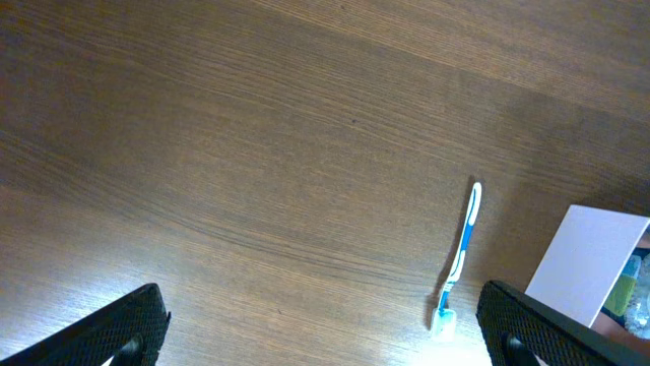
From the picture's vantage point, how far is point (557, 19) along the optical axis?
0.38m

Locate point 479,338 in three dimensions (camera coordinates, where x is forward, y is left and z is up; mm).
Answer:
(397, -186, -187)

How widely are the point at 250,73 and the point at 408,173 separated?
214 millimetres

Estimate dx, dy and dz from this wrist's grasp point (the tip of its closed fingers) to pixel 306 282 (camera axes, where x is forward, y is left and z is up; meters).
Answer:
(0.294, 0.023, -0.083)

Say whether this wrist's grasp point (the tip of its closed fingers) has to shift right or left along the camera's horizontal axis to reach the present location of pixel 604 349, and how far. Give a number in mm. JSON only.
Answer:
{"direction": "right", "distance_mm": 51}

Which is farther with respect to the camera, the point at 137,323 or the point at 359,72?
the point at 359,72

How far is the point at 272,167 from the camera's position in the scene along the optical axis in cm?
38.1

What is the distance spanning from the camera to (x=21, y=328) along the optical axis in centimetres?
38.9

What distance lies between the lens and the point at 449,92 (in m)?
0.38

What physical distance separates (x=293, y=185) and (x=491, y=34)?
286mm

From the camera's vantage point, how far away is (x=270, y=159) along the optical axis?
38.0 centimetres

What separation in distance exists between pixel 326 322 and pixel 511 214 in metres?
0.25

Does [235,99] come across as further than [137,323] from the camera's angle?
Yes

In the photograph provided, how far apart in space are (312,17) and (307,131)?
12.8 centimetres

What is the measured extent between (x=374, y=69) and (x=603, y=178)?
0.30 meters

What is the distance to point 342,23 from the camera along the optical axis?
373 millimetres

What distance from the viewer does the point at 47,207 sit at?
0.38 metres

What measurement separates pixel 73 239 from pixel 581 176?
1.977ft

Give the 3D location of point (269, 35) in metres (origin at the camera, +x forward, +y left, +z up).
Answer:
(0.372, 0.064, 0.168)

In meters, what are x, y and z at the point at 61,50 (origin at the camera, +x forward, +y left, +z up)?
(0.369, 0.300, 0.151)

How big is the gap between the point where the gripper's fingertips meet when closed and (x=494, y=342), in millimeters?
48

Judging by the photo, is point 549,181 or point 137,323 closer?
point 137,323

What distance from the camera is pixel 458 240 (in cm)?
38.9

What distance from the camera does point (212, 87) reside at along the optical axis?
1.229 feet

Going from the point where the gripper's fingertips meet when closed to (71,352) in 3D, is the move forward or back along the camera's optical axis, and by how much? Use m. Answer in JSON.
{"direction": "back", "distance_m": 0.034}
